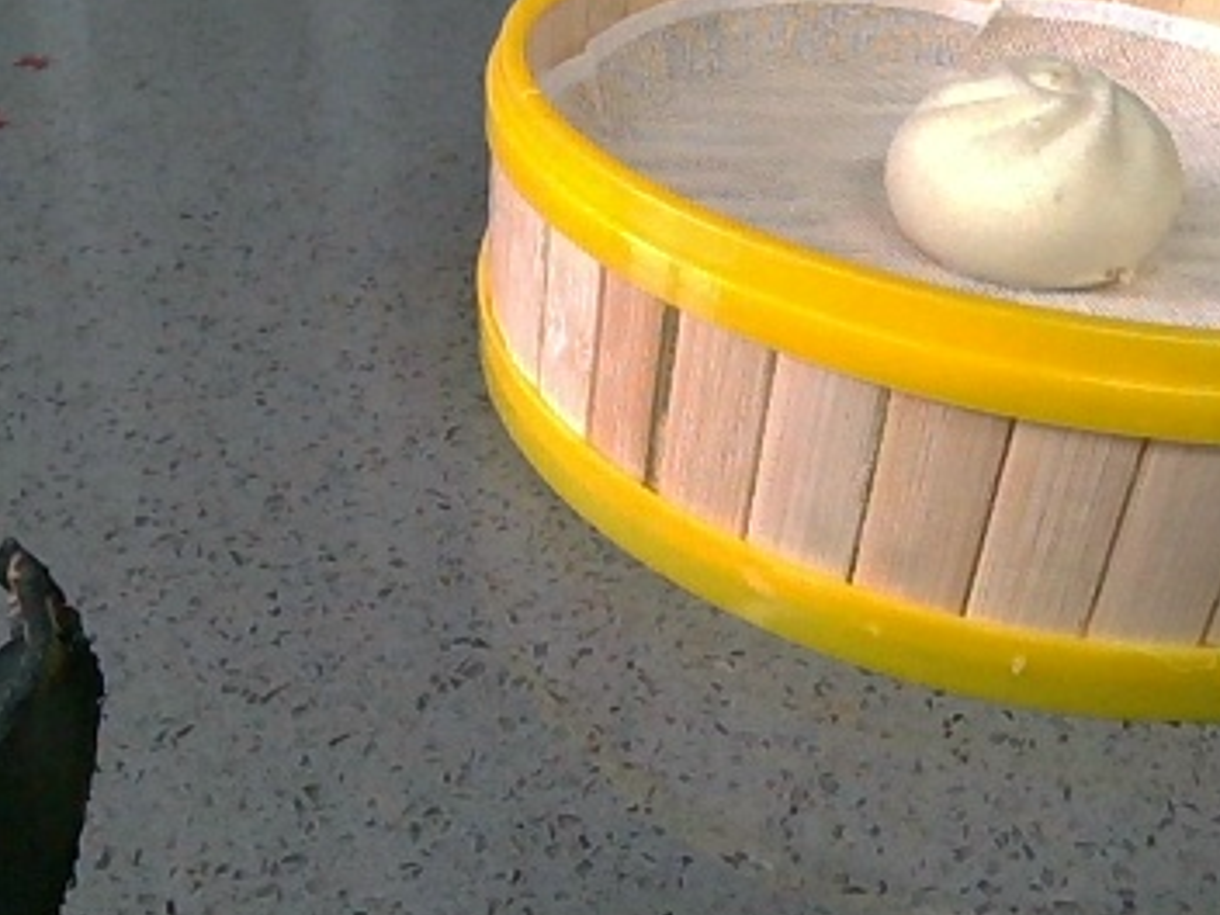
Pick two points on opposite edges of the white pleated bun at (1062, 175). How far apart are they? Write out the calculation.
Actual span ~ 5.7 cm
Opposite edges: (885, 175), (1183, 175)
Span in pixels = 1183 - 885 = 298 px
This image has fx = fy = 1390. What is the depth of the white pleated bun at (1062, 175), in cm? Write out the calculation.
Distance = focal length * actual span / span in pixels = 1390 * 5.7 / 298 = 26.6 cm
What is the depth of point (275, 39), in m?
0.458
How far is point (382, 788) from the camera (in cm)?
19.7
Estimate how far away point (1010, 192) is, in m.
0.264
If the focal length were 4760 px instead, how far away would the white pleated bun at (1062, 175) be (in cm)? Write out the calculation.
Distance = focal length * actual span / span in pixels = 4760 * 5.7 / 298 = 91.0 cm
